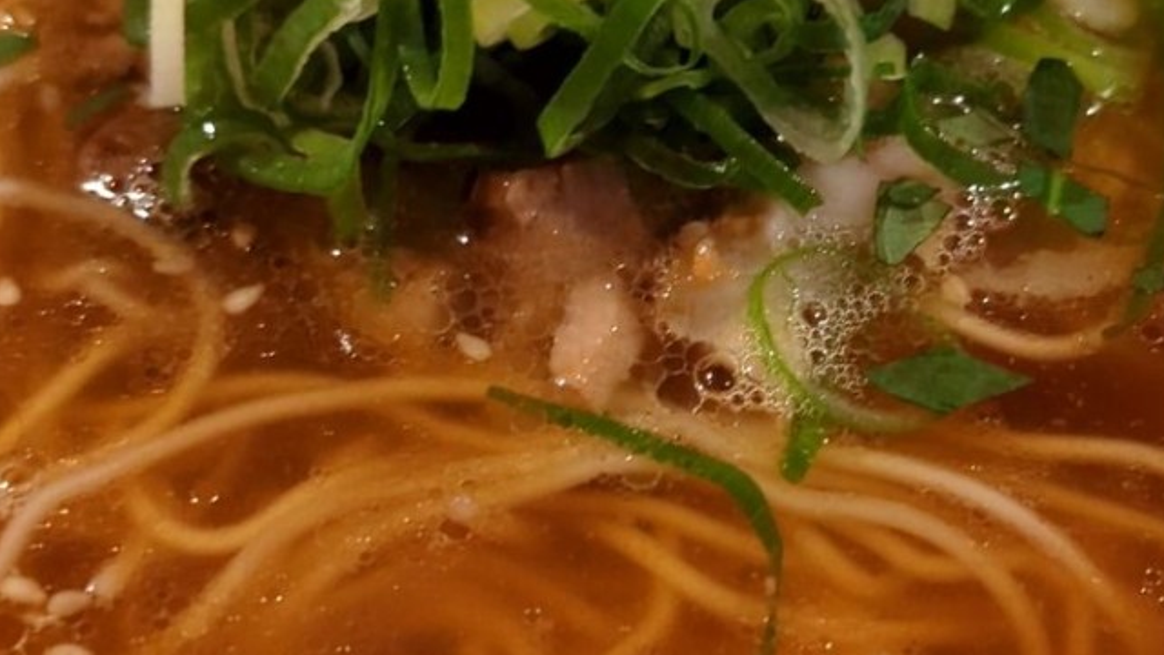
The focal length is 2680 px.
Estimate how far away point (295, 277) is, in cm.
22.6
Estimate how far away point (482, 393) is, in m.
0.22
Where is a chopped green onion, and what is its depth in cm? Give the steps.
Location: (704, 473)
Edge pixels: (506, 388), (779, 630)
Size in pixels = √((779 - 506)² + (630 - 388)²) = 365 px
Real size ≈ 2.8 cm
Distance from the camera = focal length × real size / size in pixels = 2680 × 2.8 / 365 = 20.6 cm
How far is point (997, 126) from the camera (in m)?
0.23
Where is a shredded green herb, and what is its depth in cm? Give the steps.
Location: (944, 381)
Edge pixels: (866, 377), (1026, 382)
Size in pixels = √((1026 - 866)² + (382 - 377)²) = 160 px
Real size ≈ 1.3 cm
Distance from the camera = focal length × real size / size in pixels = 2680 × 1.3 / 160 = 21.8 cm
